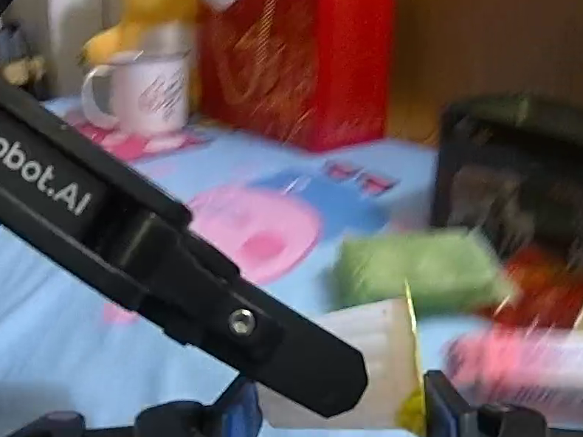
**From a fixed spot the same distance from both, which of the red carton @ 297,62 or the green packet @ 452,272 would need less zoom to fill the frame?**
the red carton

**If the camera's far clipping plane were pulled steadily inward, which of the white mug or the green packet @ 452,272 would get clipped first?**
the white mug

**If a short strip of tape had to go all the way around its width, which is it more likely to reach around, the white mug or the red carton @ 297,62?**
the white mug

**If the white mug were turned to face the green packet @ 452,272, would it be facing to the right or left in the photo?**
right

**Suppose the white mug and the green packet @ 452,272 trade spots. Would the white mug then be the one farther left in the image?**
no

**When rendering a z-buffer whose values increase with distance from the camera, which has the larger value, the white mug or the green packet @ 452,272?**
the white mug

